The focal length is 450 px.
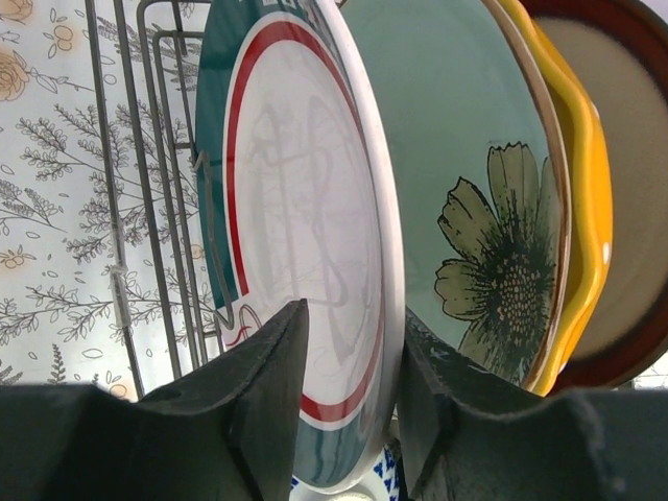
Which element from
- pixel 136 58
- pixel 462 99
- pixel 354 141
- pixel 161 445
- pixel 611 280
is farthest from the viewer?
pixel 136 58

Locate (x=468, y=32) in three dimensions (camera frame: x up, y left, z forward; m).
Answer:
(0.069, -0.043, 0.140)

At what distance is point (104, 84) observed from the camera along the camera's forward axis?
0.26 meters

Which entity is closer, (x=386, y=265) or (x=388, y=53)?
(x=386, y=265)

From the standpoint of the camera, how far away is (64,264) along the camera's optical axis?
259mm

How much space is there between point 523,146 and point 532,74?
22 mm

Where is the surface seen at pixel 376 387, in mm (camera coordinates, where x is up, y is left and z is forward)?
(-34, -11, 112)

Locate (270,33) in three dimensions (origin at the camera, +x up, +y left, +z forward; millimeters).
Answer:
(75, 22, 157)

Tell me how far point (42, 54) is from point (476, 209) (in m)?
0.25

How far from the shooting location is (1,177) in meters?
0.25

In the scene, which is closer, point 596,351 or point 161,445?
point 161,445

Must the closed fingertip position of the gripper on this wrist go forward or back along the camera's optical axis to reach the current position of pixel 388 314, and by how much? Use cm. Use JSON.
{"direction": "back", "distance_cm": 4.8}

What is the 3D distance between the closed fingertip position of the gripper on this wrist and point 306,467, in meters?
0.06

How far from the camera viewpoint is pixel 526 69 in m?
0.12

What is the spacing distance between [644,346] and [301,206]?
143 mm

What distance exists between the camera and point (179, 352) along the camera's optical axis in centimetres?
28.0

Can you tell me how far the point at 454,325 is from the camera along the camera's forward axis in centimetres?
18.7

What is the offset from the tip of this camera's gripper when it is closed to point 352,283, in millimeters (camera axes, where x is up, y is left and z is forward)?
(10, -2, -4)

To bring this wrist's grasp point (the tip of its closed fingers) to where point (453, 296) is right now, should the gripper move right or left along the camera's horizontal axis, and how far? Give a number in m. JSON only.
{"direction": "right", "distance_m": 0.046}

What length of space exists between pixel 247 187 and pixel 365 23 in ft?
0.29

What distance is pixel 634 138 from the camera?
16.0 cm

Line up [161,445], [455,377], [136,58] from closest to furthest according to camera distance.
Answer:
[161,445] → [455,377] → [136,58]

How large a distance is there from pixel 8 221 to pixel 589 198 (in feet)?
0.92

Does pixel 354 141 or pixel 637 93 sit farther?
pixel 637 93

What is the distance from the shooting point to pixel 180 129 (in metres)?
0.28

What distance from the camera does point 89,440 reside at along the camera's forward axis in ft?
0.11

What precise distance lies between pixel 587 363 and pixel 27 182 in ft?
0.98
